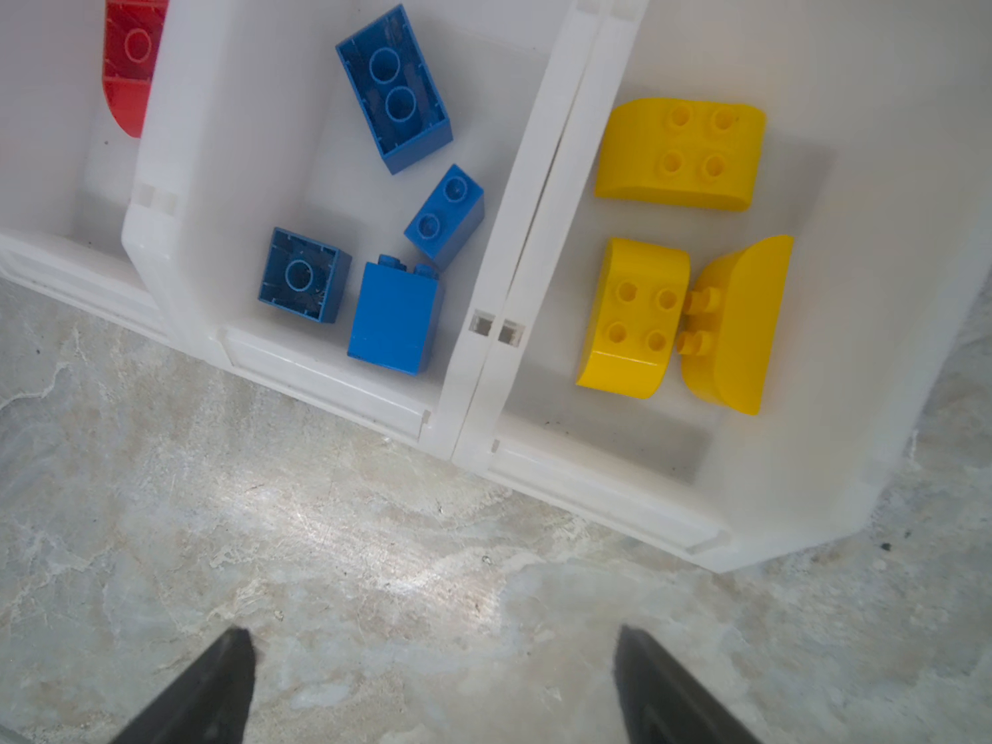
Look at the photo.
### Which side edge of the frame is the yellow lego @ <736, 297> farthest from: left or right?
left

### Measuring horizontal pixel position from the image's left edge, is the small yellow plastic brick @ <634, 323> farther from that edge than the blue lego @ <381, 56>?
yes

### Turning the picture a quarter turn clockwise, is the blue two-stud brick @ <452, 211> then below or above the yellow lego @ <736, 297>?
above

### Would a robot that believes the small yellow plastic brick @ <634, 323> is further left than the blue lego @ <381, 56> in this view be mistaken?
yes

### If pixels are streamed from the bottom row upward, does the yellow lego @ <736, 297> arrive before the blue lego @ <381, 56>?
yes

